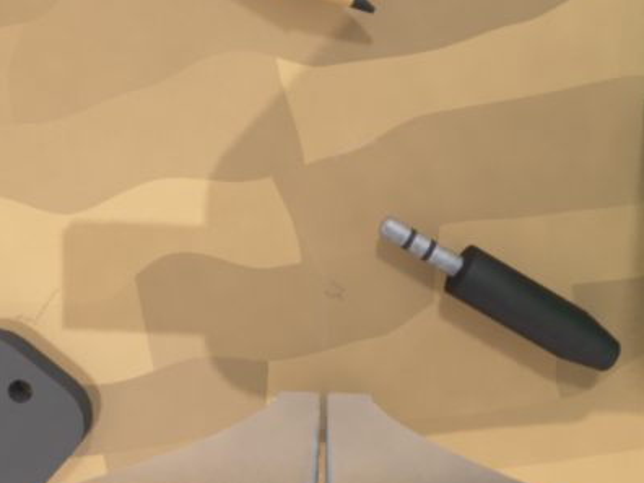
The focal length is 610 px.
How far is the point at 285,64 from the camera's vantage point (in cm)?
9.3

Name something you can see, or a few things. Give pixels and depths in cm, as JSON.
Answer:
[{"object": "plug", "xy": [513, 300], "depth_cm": 9.1}]

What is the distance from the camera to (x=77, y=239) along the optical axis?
0.328ft

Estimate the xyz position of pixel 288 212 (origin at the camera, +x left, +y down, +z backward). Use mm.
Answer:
(5, -5, -98)

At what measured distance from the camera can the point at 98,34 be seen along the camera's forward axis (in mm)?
93

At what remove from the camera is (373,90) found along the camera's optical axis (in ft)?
0.31

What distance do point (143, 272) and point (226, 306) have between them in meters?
0.01

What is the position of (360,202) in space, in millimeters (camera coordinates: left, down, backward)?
(-6, -6, -97)

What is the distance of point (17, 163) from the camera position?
3.84 inches

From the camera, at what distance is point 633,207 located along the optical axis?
96 mm

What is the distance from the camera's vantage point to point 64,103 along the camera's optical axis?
95 millimetres

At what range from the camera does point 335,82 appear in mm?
93
